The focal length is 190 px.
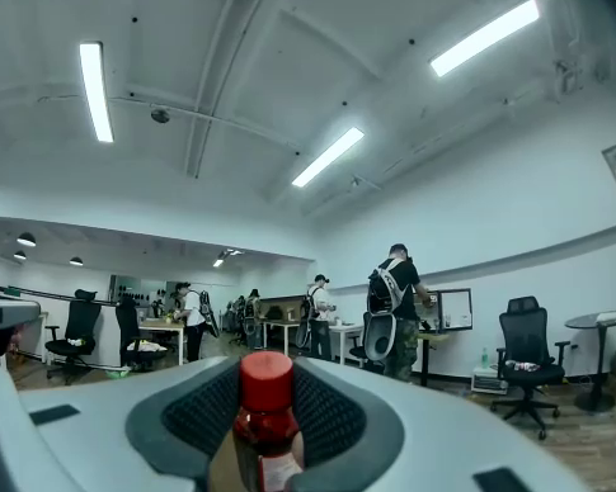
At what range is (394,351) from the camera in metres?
1.74

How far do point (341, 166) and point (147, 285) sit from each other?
224.03 inches

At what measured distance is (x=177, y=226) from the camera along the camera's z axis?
104.57 inches

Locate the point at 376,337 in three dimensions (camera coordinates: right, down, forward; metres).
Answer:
(0.708, 0.894, 1.780)

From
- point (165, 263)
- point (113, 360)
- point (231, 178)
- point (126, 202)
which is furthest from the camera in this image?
point (165, 263)

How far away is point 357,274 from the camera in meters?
3.52

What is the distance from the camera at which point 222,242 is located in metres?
3.08

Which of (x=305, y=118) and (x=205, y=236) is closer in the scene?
(x=305, y=118)

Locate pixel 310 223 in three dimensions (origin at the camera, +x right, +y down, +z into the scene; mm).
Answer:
(63, -506, 4392)

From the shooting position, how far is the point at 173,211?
266.3cm

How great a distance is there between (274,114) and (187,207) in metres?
2.01

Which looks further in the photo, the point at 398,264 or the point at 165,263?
the point at 165,263

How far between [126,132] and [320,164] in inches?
114.29

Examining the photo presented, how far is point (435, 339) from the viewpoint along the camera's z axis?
1.81 metres

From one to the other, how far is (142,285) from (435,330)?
6.48 metres

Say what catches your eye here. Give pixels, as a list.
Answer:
- small bottle [266, 441]

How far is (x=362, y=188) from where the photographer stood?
342.0cm

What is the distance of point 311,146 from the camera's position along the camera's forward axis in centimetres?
276.0
